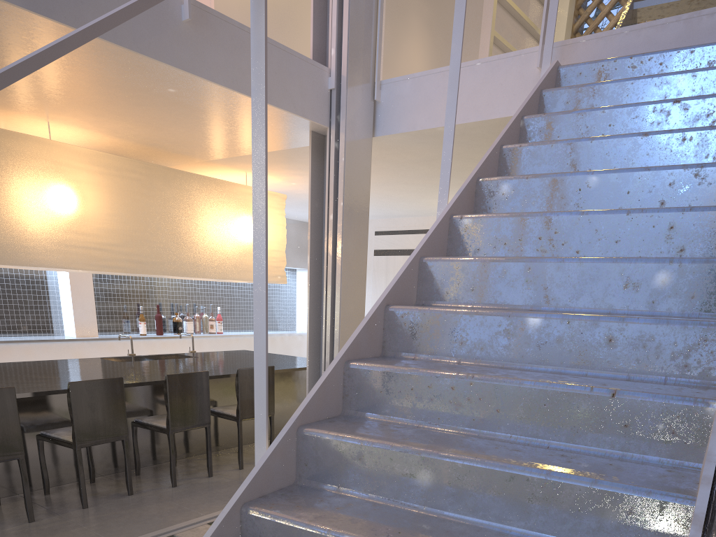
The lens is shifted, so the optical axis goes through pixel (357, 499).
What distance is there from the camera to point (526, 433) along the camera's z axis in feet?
2.62

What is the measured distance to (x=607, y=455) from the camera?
746 millimetres

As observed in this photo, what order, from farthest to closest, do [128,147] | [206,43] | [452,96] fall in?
1. [128,147]
2. [206,43]
3. [452,96]

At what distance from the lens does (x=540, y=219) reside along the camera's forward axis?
106 cm

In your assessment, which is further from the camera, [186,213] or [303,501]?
[186,213]

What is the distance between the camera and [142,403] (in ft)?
7.53

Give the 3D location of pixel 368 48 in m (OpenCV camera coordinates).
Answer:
(0.03, -1.48, 1.88)

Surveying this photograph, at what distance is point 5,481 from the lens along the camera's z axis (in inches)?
76.9

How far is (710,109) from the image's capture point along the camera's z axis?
1179 millimetres

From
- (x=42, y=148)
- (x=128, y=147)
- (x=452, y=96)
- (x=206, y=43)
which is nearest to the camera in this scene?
(x=452, y=96)

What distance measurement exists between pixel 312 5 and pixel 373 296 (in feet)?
7.83

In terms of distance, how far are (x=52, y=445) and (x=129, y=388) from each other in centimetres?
36

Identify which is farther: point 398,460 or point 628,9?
point 628,9

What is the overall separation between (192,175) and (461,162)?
1.12 m

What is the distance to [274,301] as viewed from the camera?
14.7 ft

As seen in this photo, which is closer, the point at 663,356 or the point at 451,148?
the point at 663,356

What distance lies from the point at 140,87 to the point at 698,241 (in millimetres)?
1544

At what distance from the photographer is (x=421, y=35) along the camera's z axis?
127 inches

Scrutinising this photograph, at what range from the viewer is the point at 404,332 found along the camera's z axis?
985 mm

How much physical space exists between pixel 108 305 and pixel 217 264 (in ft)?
3.86

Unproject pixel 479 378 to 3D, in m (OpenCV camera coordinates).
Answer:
(0.17, -0.17, 0.81)

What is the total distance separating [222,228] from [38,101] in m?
0.91

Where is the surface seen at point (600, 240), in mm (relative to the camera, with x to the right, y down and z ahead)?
(428, -457, 1016)
